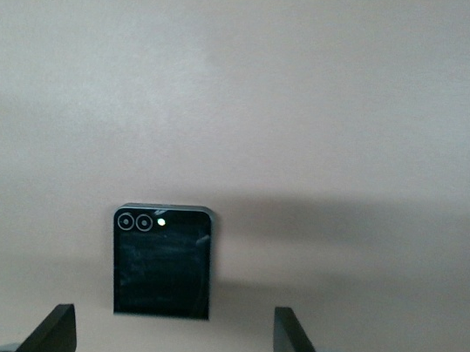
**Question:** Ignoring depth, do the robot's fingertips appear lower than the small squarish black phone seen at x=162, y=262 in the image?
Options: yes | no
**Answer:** yes

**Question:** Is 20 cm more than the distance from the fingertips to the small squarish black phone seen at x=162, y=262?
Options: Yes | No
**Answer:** Yes

